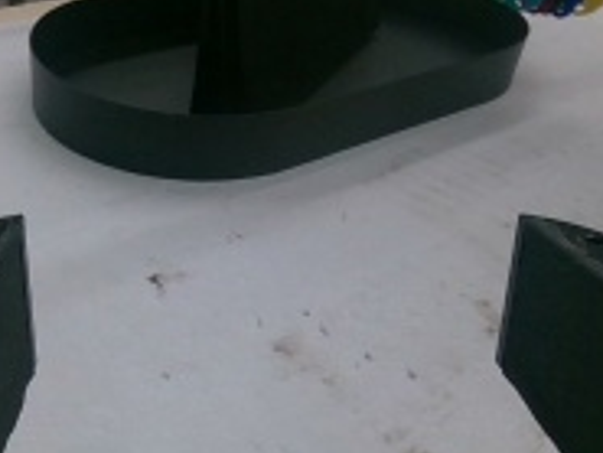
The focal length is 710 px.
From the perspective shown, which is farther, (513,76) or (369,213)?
(513,76)

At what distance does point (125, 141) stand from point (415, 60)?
0.725 ft

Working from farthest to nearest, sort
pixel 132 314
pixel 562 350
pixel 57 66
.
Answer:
pixel 57 66 → pixel 132 314 → pixel 562 350

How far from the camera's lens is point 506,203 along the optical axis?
31.6cm

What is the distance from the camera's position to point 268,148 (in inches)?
11.77

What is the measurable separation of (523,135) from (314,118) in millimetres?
125

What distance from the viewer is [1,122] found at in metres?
0.31

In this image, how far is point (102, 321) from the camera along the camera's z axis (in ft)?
0.72

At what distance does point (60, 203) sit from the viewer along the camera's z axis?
10.54 inches

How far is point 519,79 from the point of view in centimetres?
43.7

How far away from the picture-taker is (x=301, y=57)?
355 millimetres

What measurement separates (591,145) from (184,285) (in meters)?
0.24

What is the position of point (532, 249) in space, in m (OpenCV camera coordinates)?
(0.032, 0.003, 0.105)

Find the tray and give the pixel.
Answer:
[233, 141]

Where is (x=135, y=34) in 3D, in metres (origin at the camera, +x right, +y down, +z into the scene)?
(-0.094, -0.109, 0.395)

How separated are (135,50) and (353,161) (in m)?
0.15

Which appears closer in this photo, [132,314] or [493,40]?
[132,314]

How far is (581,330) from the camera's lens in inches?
3.68
